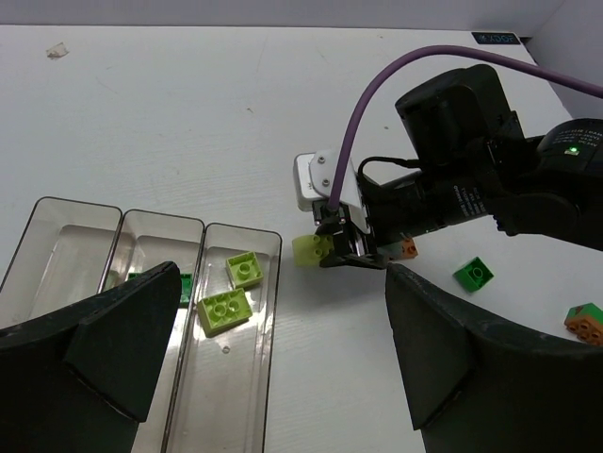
- If you measured the green lego at x=224, y=310 with a tape, what would you get along its longest side? Answer in inches.
= 2.0
- distance from camera to the green lego at x=224, y=310? Answer in inches.
= 14.7
- Looking at the green lego at x=224, y=310, how wide is it? Answer in inches.
= 1.4
